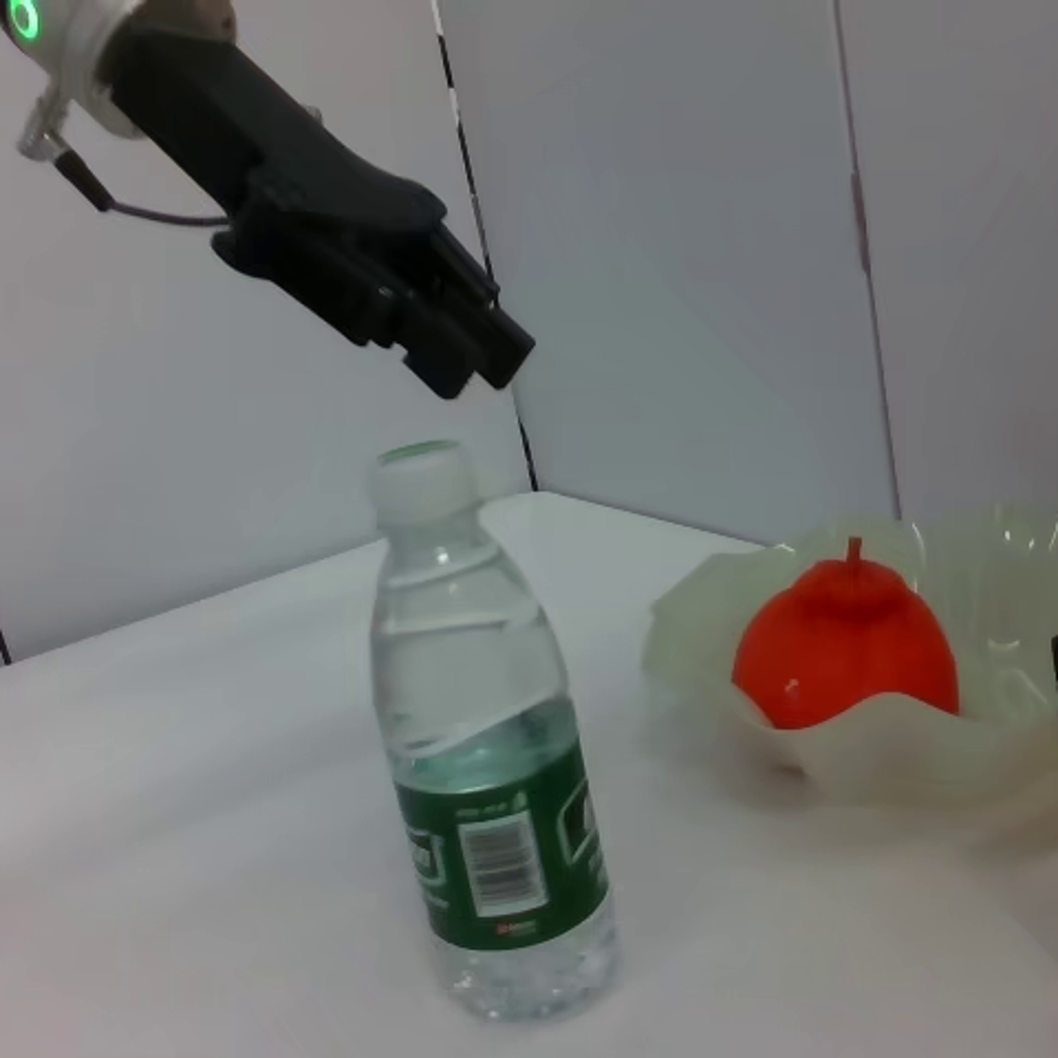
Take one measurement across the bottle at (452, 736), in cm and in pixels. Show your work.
True span ≈ 5.7 cm
Endpoints: (385, 751), (573, 711)
Apparent span = √((573 - 385)² + (751 - 711)²) = 192 px
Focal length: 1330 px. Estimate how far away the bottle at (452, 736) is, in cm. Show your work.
Depth = focal length × true span / apparent span = 1330 × 5.7 / 192 = 39.5 cm
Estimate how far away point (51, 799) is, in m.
0.661
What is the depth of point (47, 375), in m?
0.883
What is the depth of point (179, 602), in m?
0.952
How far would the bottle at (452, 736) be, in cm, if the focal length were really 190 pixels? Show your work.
Depth = focal length × true span / apparent span = 190 × 5.7 / 192 = 5.6 cm
